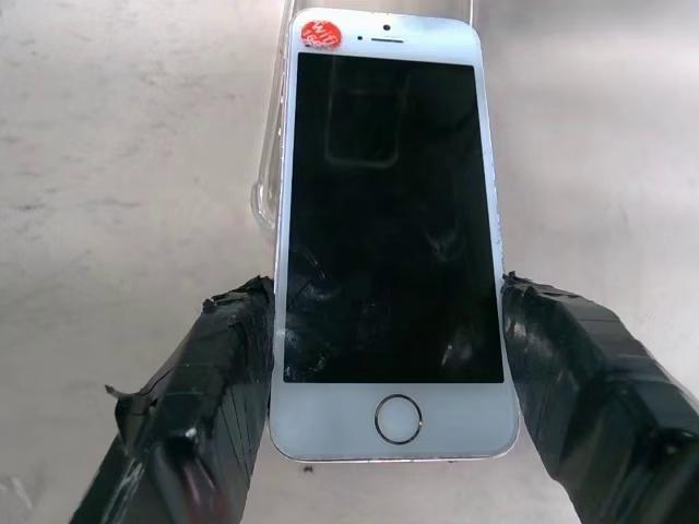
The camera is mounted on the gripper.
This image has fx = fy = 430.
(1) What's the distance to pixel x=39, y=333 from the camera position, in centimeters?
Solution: 11.2 centimeters
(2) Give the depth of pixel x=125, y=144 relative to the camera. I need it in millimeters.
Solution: 126 millimeters
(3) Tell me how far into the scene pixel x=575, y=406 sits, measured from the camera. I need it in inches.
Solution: 2.7 inches
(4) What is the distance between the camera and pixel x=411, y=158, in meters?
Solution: 0.112 meters
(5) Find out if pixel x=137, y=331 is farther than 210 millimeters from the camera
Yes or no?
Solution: no
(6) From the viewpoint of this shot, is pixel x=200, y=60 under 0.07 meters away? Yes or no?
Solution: no
